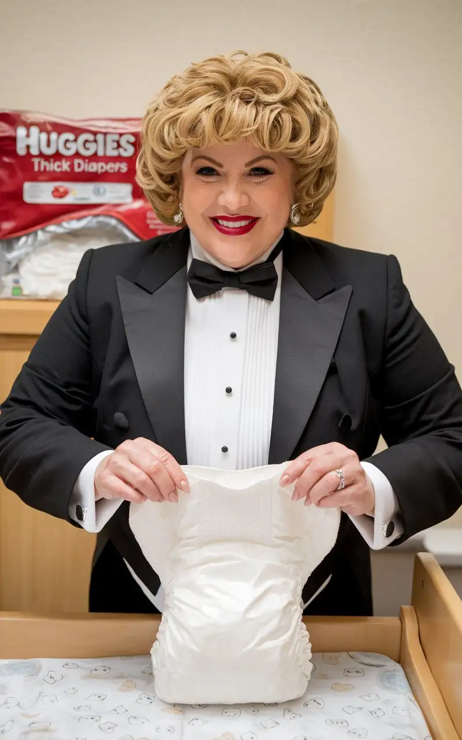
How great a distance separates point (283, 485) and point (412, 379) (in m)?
0.38

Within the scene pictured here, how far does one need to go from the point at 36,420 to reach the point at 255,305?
17.4 inches

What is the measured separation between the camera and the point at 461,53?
2.08 m

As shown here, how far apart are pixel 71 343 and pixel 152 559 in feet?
1.44

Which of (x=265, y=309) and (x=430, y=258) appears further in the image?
(x=430, y=258)

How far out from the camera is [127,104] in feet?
6.91

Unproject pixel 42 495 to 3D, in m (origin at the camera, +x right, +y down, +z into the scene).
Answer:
(-0.31, 0.21, 1.28)

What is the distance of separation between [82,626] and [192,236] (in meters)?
0.73

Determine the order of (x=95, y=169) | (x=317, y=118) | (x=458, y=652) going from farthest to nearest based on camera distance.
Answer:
1. (x=95, y=169)
2. (x=317, y=118)
3. (x=458, y=652)

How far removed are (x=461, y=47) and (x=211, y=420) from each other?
139 cm

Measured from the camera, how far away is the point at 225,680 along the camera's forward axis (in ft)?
3.66

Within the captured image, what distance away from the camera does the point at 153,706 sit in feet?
3.77

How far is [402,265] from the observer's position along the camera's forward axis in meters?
2.18

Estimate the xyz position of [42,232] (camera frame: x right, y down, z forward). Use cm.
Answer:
(-51, -37, 208)

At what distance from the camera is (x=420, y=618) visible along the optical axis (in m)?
1.32

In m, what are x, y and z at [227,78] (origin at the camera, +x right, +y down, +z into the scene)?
(-0.01, -0.49, 1.28)

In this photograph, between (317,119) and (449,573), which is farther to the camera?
(449,573)

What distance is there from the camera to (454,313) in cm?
220

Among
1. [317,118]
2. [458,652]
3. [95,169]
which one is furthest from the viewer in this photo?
[95,169]

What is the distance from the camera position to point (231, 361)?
1347mm

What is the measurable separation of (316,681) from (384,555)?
1.07 metres

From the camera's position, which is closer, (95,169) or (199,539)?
(199,539)

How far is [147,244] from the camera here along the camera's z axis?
60.1 inches
